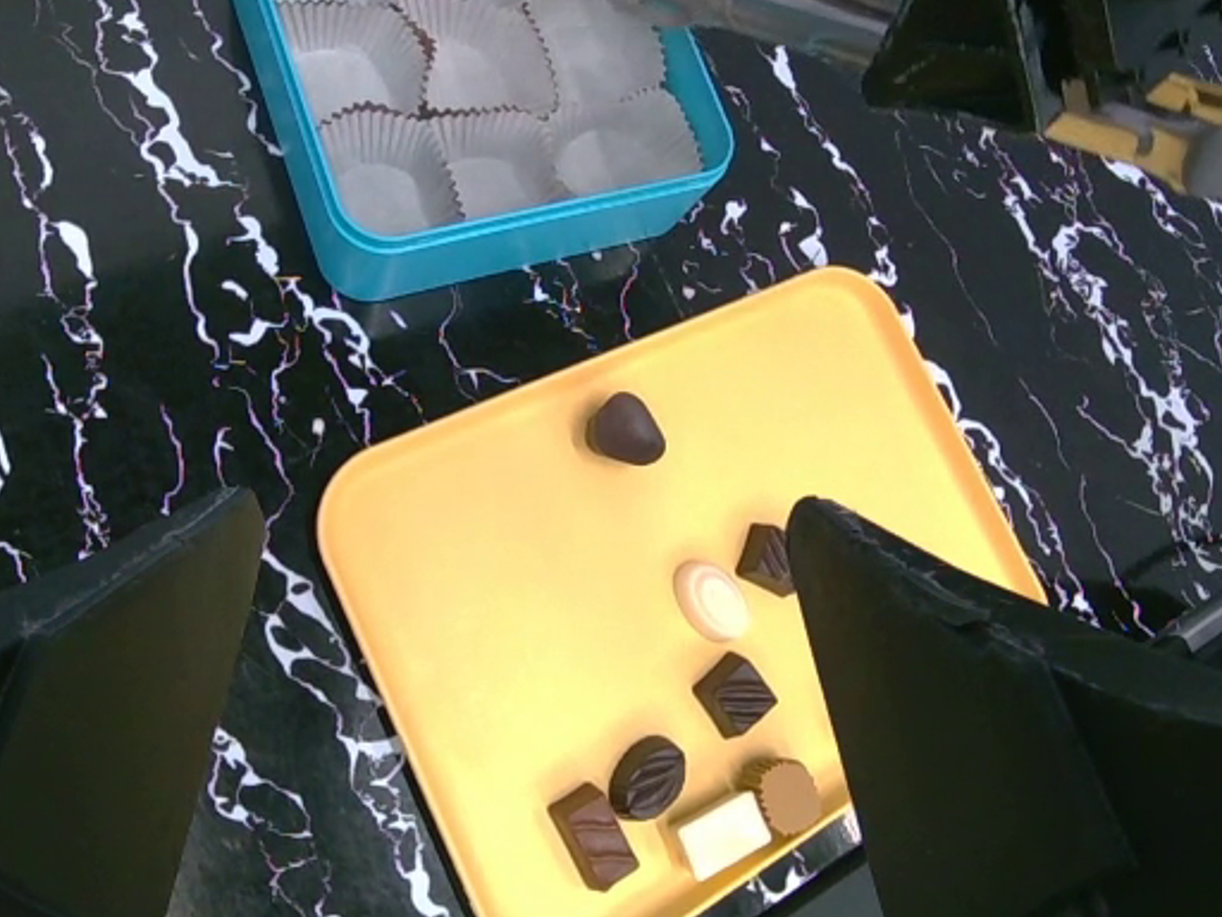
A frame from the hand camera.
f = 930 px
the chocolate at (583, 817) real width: 2.2 centimeters.
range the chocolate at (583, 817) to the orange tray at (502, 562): 10.3 centimeters.
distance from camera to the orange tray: 38.8 centimeters.
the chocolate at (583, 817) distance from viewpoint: 35.7 centimeters.
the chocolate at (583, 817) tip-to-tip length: 3.5 centimeters.
